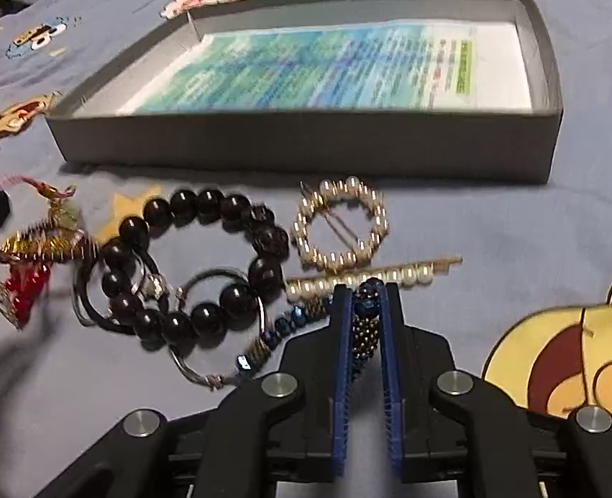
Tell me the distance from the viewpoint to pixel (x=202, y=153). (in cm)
21.6 cm
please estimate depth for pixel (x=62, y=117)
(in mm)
237 mm
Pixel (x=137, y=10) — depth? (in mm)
489 mm
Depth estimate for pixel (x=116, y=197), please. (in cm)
23.5 cm
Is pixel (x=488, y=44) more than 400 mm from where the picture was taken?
no
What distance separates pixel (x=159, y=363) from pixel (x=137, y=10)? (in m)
0.497 m
